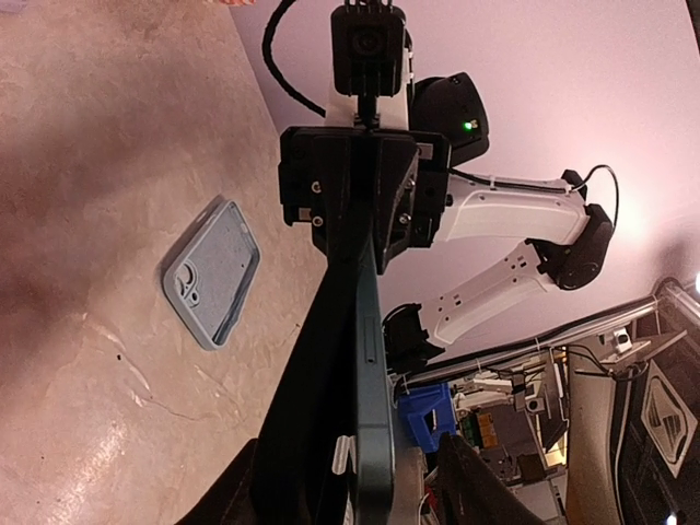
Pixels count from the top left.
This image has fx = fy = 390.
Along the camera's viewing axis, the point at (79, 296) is eighteen centimetres out.
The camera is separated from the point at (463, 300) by fifty-one centimetres.
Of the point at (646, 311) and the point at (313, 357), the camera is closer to the point at (313, 357).
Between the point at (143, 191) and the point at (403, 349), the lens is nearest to the point at (143, 191).
